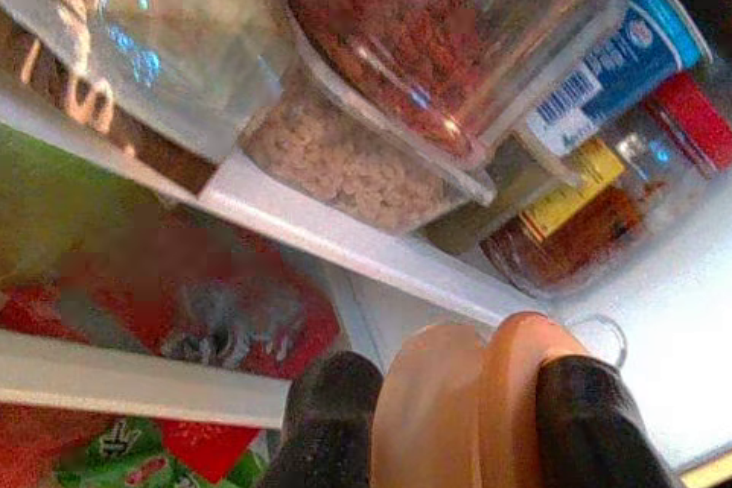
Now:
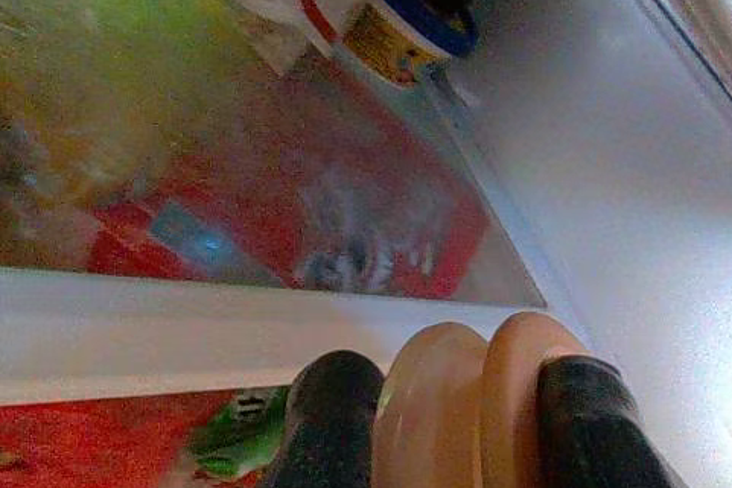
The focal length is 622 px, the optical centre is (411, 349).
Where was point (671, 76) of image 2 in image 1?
hidden
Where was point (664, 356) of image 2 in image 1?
hidden
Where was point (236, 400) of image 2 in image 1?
[101, 439]
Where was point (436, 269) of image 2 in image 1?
[288, 357]
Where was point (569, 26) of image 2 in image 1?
hidden
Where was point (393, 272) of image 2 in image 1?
[248, 356]
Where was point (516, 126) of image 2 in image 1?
hidden
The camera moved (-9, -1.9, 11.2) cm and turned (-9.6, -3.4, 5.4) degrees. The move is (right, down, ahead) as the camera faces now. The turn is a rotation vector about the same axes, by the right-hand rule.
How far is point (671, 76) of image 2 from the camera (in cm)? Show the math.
Match in image 1: hidden, so can't triangulate
Depth by eye ≈ 35.2 cm
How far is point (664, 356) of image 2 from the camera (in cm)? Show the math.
Match in image 1: hidden, so can't triangulate
Depth by eye ≈ 36.5 cm
